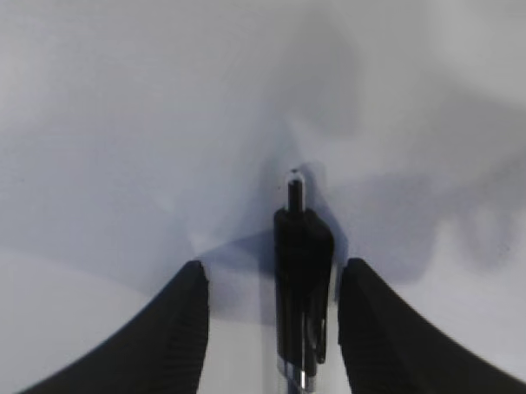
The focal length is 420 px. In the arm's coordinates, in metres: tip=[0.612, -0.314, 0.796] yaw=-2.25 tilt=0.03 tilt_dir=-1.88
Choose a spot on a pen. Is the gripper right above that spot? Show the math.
Pen: pixel (304, 240)
Going straight down, the gripper lands at: (272, 272)
Error right in the picture ~ 0.009 m
Error up in the picture ~ 0.015 m
Picture right, in the arm's axes = (cos(yaw), sin(yaw)) = (cos(-2.25), sin(-2.25)) = (-0.628, -0.778)
Picture up, in the arm's axes = (-sin(yaw), cos(yaw)) = (0.778, -0.628)
Move = error right * picture right + error up * picture up = 0.009 * (-0.628, -0.778) + 0.015 * (0.778, -0.628) = (0.006, -0.016) m
Target = tip + move = (0.612, -0.314) + (0.006, -0.016) = (0.618, -0.330) m
Distance to move = sqrt(0.006**2 + (-0.016)**2) = 0.017 m
Lined up (within 0.02 m)? 0.017 < 0.02, so yes
